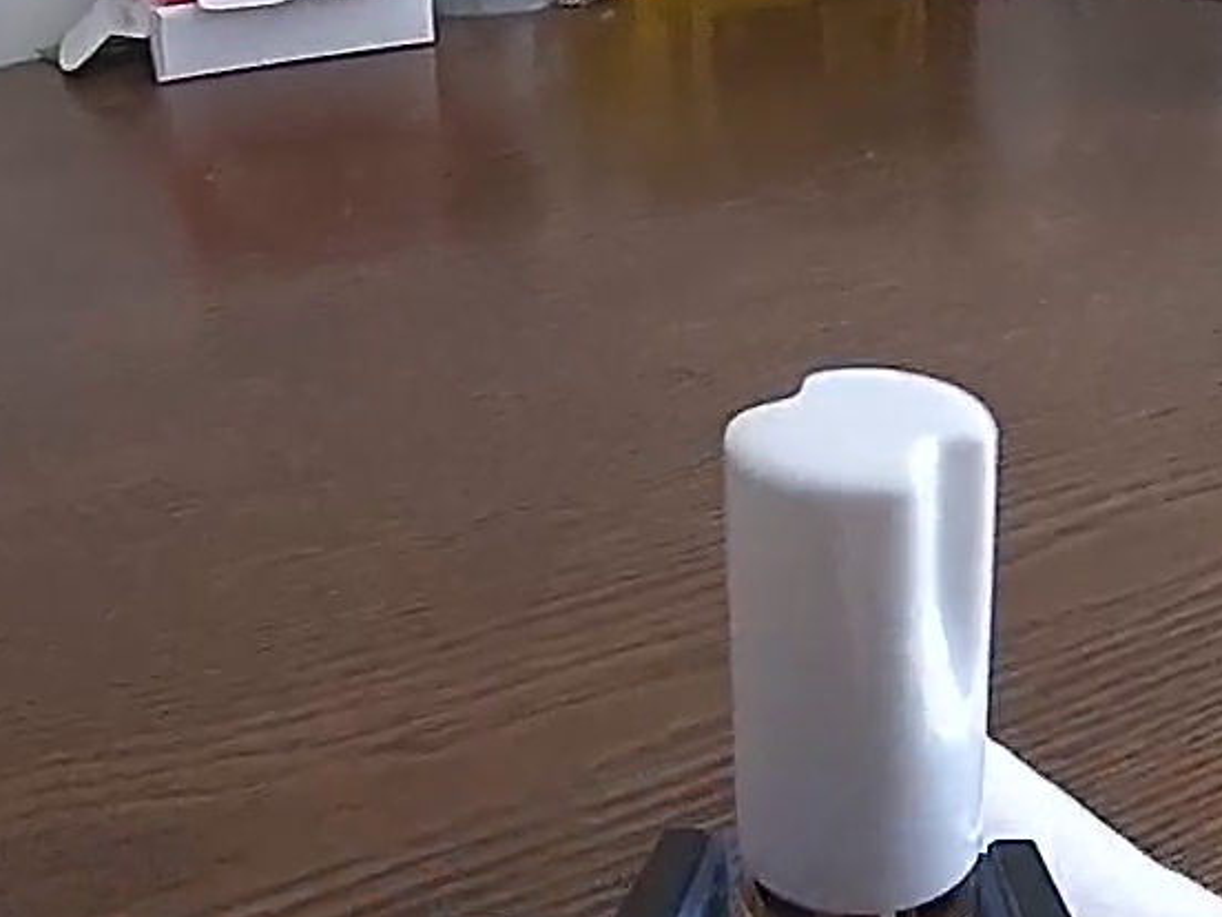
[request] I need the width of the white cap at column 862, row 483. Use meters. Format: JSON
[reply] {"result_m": 0.018}
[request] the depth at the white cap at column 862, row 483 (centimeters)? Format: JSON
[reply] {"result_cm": 11.0}
